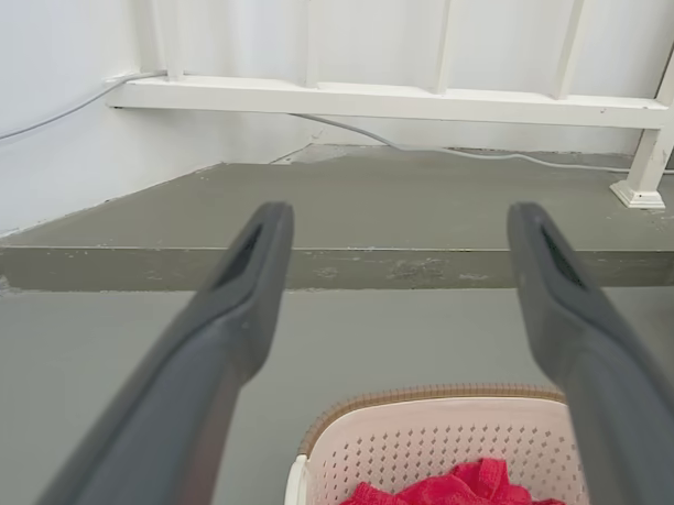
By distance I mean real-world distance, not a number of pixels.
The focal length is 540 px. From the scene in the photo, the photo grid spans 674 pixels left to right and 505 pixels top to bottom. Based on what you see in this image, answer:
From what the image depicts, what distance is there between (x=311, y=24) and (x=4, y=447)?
60.0 centimetres

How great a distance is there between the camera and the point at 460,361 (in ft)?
2.281

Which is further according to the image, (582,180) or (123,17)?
(582,180)

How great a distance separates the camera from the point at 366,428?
0.501m

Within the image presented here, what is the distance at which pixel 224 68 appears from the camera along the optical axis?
0.830 meters

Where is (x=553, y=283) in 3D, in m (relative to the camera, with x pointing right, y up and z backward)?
(0.034, -0.005, -0.083)

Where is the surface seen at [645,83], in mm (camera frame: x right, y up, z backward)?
(592, 323, -956)

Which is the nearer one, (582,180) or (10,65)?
(10,65)

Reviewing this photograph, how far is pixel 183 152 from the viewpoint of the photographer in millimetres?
865

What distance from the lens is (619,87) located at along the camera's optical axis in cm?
96.3

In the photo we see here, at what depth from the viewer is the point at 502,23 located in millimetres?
921

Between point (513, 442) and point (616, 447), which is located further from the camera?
point (513, 442)

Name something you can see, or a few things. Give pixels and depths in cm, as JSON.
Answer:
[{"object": "white railing", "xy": [449, 100], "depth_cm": 75.3}]

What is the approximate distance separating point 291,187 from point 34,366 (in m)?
0.420

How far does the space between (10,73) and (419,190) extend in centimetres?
58.5

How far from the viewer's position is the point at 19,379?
660 mm

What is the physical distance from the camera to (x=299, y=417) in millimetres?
630

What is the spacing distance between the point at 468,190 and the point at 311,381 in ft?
1.384
